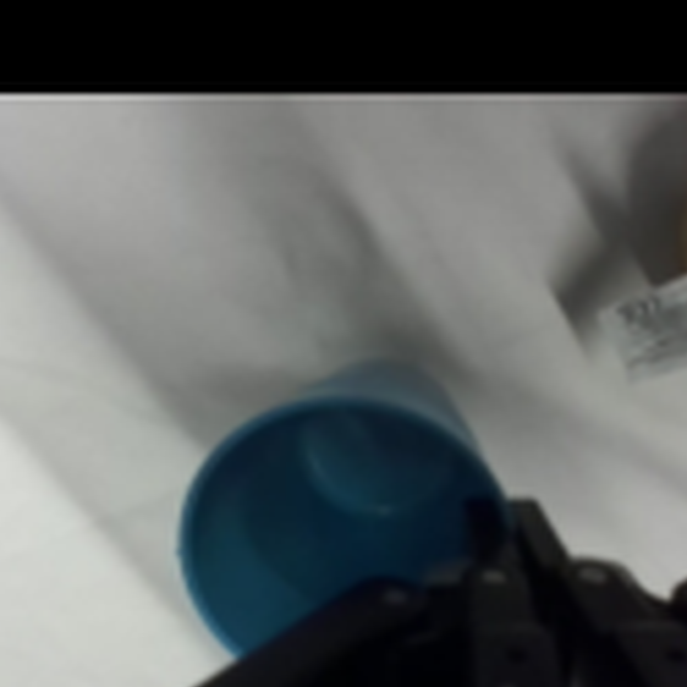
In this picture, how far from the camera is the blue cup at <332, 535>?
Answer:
roughly 20.0 centimeters
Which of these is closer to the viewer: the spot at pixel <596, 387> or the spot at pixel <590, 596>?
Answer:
the spot at pixel <590, 596>
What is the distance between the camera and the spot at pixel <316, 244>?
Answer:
roughly 24.3 centimeters
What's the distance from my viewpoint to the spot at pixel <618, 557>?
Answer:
roughly 25.6 centimeters
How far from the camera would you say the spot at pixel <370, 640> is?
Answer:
roughly 9.8 centimeters
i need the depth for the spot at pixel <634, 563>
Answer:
roughly 25.6 centimeters
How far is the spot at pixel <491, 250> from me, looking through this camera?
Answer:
roughly 24.0 centimeters
